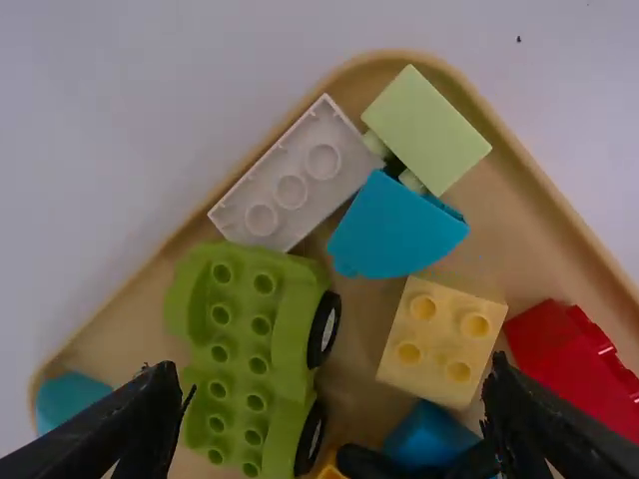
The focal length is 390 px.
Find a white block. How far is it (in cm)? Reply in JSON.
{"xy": [320, 162], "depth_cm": 13.7}
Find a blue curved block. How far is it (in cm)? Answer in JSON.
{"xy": [393, 232], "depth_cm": 11.5}
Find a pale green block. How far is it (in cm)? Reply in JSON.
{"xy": [422, 129], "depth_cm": 10.8}
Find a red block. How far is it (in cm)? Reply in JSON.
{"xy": [562, 349], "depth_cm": 11.0}
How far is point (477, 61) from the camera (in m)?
0.130
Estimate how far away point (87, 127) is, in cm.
18.4
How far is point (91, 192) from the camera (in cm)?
19.1
